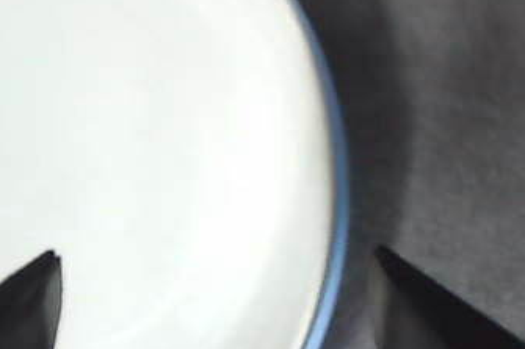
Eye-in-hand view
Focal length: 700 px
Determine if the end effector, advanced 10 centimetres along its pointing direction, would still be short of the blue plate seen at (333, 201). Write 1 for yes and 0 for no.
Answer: 0
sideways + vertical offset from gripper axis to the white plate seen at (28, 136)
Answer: 6.1 centimetres left and 2.4 centimetres down
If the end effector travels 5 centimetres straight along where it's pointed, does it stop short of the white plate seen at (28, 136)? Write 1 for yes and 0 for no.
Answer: 1
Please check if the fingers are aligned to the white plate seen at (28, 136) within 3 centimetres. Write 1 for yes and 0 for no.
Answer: 0
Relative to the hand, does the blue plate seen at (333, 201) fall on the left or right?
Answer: right
